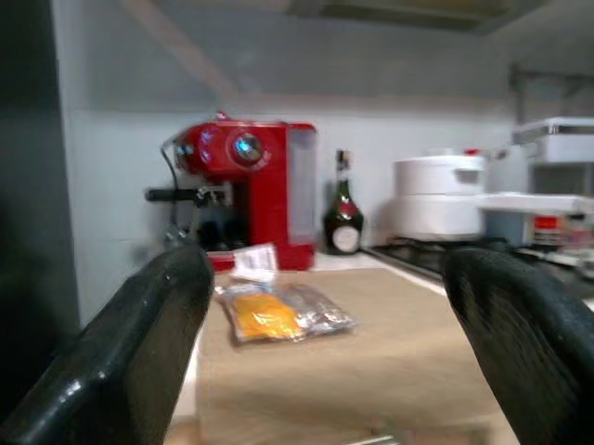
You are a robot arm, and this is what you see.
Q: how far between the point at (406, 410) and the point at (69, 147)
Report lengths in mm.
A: Roughly 829 mm.
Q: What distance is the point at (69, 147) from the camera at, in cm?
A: Roughly 81.3 cm.
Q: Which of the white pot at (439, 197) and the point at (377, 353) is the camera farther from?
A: The white pot at (439, 197).
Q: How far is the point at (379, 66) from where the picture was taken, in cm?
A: Roughly 92.7 cm.
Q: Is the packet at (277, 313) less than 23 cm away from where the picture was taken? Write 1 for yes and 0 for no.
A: 0
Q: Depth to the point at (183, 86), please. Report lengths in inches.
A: Roughly 33.5 in.
